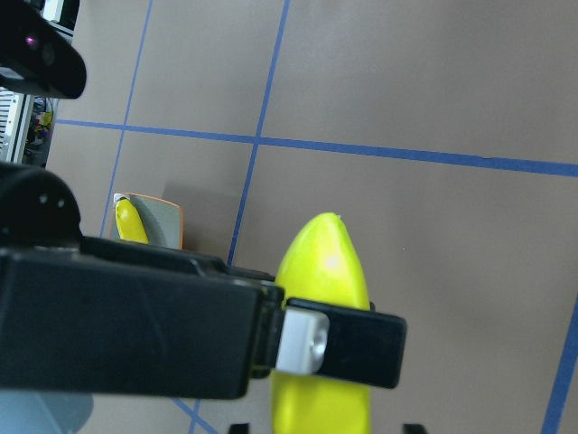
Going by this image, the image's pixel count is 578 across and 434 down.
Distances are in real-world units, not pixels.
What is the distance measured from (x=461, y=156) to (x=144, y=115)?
61.0cm

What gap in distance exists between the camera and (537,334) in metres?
0.33

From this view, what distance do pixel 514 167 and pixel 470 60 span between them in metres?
0.11

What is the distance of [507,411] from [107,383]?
0.35 metres

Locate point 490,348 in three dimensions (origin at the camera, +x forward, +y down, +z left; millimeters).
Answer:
(352, 113, -171)

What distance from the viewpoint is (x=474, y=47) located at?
394 millimetres

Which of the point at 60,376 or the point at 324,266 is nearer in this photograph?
the point at 60,376

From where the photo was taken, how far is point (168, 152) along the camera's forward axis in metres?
0.72

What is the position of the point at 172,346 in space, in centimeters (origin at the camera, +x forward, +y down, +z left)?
(9.5, 3.0, 2.6)

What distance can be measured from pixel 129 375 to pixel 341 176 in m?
0.40

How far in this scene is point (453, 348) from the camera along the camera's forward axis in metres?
0.37

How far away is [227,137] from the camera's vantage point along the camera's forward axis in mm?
621

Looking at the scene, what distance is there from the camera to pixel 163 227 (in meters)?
0.62

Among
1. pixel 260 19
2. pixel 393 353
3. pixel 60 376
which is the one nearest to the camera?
pixel 60 376

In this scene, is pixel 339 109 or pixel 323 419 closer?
pixel 323 419

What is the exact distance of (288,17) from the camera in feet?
1.86

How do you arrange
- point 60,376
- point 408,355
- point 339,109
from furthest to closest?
point 339,109 > point 408,355 > point 60,376

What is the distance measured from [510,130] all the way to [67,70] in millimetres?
345

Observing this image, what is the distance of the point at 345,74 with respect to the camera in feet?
1.61

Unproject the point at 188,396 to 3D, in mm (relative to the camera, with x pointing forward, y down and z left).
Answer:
(95, 41, 23)

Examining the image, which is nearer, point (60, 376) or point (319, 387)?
point (60, 376)

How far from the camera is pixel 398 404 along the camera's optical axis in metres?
0.40

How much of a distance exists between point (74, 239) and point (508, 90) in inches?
14.61
